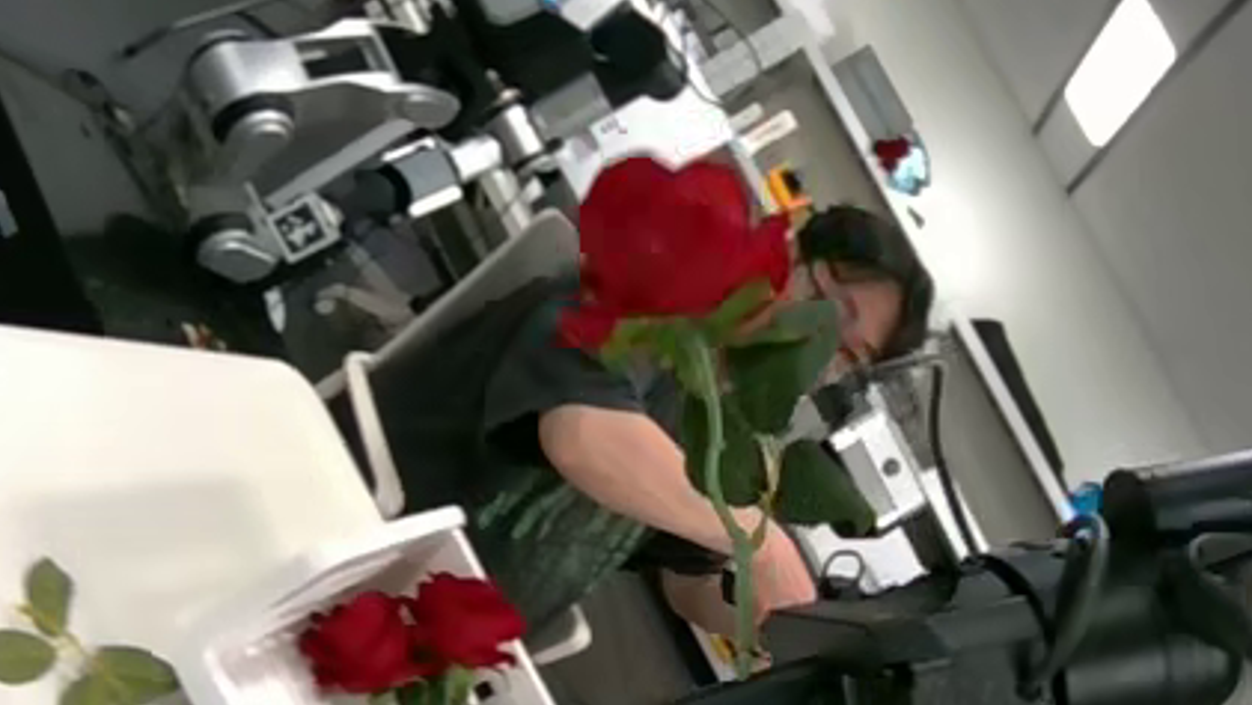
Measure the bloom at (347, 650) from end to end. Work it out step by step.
Actual span ≈ 6.7 cm
Edges: (311, 663), (410, 630)
Span in pixels = sqrt((410 - 311)^2 + (663 - 630)^2) = 104 px
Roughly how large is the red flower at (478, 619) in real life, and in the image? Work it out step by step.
Actual span ≈ 7.7 cm
Edges: (413, 626), (520, 615)
Span in pixels = sqrt((520 - 413)^2 + (626 - 615)^2) = 108 px
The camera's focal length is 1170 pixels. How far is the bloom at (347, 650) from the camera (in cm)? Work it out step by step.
Distance from the camera = focal length * actual span / span in pixels = 1170 * 6.7 / 104 = 75.4 cm
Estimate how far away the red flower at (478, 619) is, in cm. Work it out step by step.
Distance from the camera = focal length * actual span / span in pixels = 1170 * 7.7 / 108 = 83.4 cm
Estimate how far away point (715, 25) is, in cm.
575.2
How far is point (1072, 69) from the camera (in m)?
4.98
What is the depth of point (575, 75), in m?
2.08
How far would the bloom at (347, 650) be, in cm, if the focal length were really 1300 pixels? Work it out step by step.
Distance from the camera = focal length * actual span / span in pixels = 1300 * 6.7 / 104 = 83.8 cm
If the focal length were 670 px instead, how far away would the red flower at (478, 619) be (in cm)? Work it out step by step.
Distance from the camera = focal length * actual span / span in pixels = 670 * 7.7 / 108 = 47.8 cm
